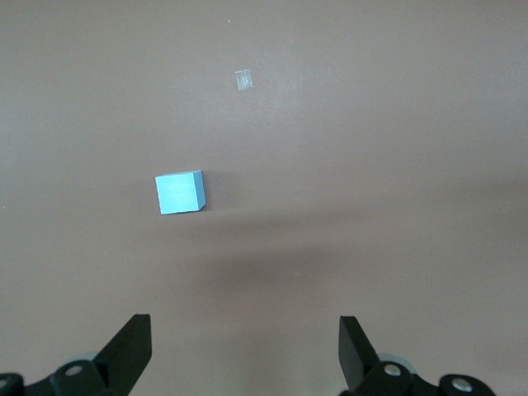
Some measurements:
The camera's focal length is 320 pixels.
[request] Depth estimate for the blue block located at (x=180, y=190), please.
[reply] 50.1 centimeters from the camera.
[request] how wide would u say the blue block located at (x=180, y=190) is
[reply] Just about 7.0 centimeters.
